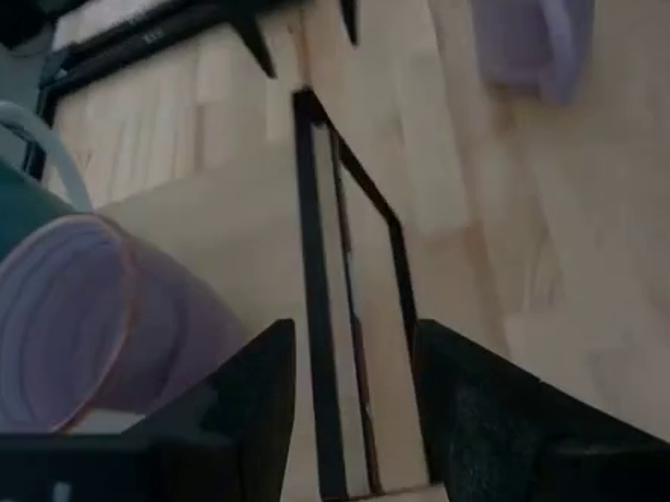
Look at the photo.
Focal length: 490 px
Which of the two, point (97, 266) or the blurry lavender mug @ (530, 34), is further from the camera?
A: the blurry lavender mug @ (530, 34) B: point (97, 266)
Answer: A
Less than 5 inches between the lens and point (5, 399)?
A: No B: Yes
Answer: A
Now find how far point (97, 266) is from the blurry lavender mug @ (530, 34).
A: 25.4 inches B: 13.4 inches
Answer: B
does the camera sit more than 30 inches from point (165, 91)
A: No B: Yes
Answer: A
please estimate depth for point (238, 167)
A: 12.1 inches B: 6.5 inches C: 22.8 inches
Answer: A
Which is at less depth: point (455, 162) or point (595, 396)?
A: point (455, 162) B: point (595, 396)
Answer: B
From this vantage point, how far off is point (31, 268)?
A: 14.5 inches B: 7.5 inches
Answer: B
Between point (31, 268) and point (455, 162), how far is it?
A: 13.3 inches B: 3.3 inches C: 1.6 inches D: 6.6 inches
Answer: A
